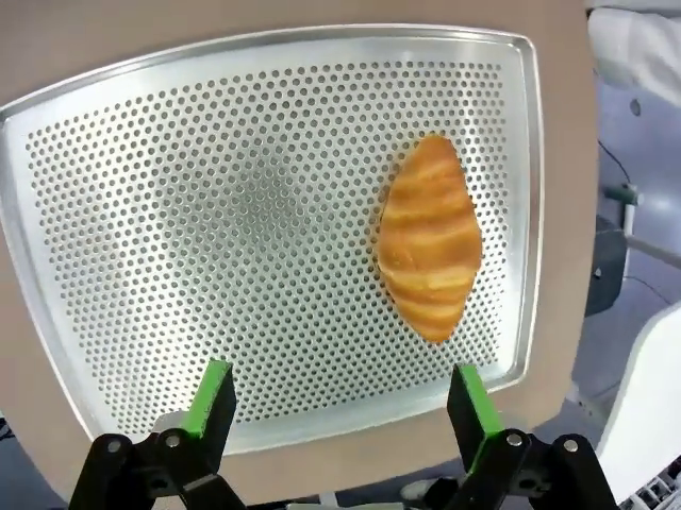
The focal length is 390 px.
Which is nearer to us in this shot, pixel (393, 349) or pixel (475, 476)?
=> Pixel (475, 476) is in front.
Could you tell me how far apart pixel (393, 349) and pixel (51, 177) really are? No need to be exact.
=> I'd say 288 millimetres.
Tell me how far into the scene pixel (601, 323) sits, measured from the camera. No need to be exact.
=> It's about 1572 millimetres away.
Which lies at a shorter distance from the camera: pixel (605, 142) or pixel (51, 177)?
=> The nearer one is pixel (51, 177).
